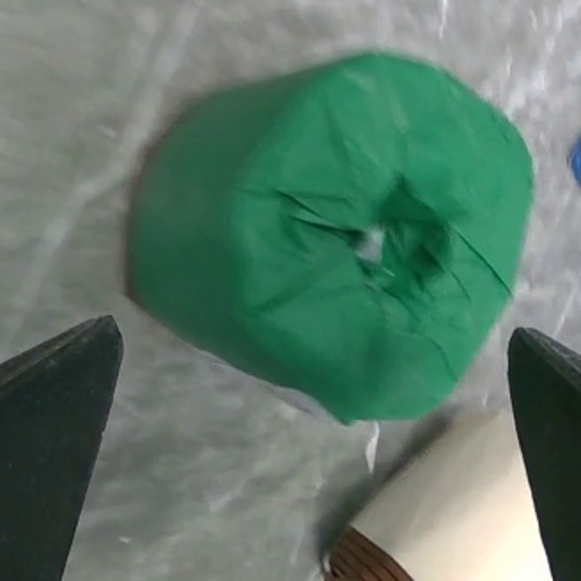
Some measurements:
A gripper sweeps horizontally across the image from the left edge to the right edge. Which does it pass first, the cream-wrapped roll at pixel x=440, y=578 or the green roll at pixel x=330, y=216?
the green roll
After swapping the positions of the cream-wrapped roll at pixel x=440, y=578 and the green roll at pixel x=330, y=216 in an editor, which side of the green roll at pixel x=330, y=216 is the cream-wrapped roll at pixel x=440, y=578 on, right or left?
left
